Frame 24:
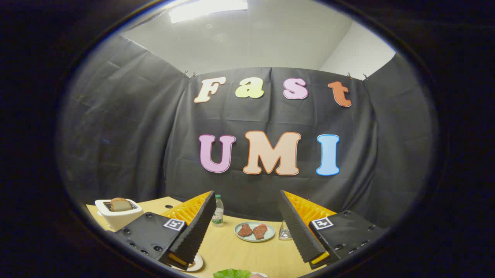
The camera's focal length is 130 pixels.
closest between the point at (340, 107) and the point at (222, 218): point at (222, 218)
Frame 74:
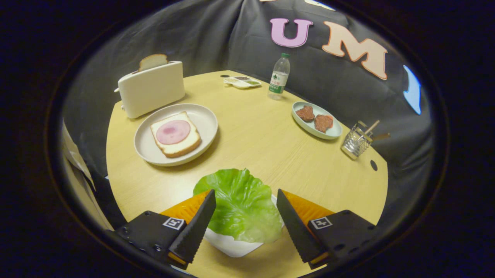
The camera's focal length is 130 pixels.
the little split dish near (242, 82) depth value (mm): 550
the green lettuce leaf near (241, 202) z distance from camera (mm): 153
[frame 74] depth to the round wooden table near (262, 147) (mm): 302
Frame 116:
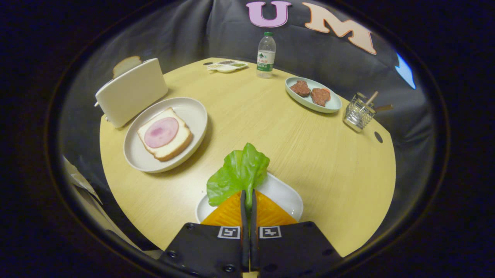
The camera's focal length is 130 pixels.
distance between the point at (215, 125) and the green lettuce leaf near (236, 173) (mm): 162
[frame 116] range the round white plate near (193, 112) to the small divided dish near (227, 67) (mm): 357
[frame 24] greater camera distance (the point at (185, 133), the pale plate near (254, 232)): point at (185, 133)
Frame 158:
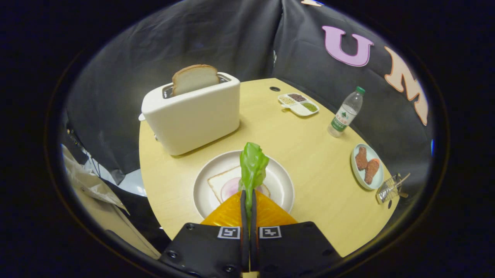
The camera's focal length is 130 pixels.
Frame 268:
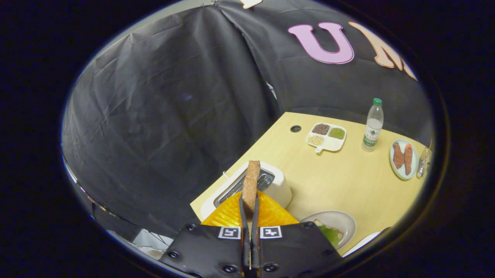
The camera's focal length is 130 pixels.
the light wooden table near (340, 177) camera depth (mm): 319
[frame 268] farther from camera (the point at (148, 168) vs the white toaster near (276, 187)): point at (148, 168)
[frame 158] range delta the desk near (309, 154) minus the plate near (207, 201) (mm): 121
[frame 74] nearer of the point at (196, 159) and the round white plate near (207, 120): point at (196, 159)
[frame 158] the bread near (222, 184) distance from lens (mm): 227
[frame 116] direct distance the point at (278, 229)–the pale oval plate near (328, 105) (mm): 422
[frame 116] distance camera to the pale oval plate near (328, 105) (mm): 342
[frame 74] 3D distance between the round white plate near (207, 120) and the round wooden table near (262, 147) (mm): 162
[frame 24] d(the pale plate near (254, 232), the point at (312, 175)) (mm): 521
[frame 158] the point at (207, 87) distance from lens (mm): 209
